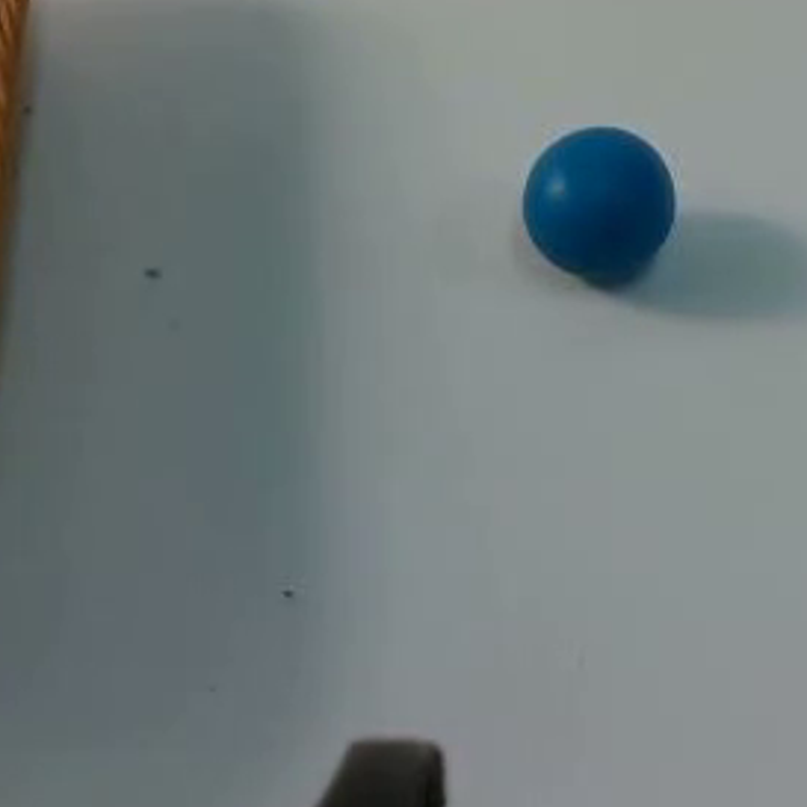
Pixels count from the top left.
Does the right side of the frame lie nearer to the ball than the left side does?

yes

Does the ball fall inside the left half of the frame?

no

